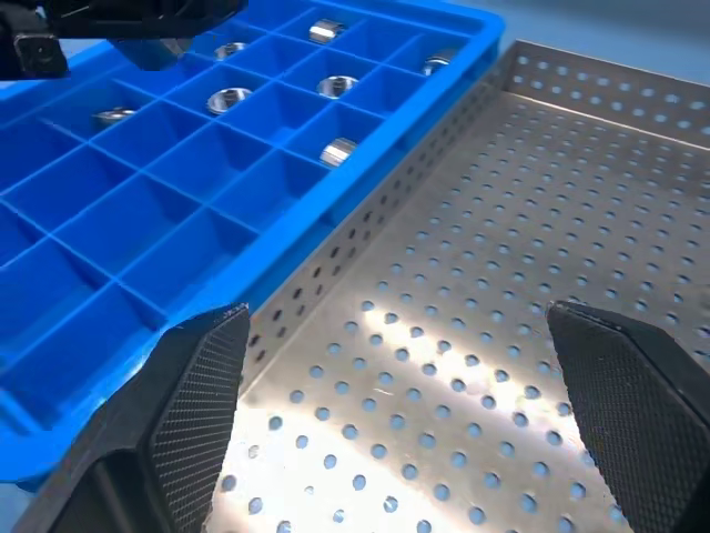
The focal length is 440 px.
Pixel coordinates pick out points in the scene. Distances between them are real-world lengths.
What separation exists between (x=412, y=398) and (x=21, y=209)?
0.802ft

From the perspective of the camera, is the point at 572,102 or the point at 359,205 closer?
the point at 359,205

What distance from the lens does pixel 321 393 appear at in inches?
8.36

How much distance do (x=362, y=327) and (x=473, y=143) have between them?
0.180m

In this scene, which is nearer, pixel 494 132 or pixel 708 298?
pixel 708 298

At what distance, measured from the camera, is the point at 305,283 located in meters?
0.218

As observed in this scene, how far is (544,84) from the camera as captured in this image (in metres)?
0.352

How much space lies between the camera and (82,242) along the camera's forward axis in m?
0.238

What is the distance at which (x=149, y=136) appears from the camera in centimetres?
30.3

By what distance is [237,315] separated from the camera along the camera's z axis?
9.5cm

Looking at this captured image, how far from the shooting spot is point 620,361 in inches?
2.96

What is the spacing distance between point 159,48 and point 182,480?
0.677 ft

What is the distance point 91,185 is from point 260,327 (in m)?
0.170

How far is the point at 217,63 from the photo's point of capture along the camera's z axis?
329 mm

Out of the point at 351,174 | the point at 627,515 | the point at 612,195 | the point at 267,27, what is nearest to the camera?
the point at 627,515

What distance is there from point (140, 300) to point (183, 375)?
15.4 cm

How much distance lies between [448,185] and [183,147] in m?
0.175

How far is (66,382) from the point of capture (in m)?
0.204

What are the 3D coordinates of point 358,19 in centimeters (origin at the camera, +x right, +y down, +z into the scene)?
(0.8, -20.9, 36.9)

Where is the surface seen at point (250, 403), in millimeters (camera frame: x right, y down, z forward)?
(-47, 66, 210)

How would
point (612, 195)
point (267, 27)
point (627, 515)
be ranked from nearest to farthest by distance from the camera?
point (627, 515)
point (612, 195)
point (267, 27)

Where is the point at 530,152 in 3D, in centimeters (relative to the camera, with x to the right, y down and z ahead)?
(13.6, -8.5, 32.5)

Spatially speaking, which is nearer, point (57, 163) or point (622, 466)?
point (622, 466)
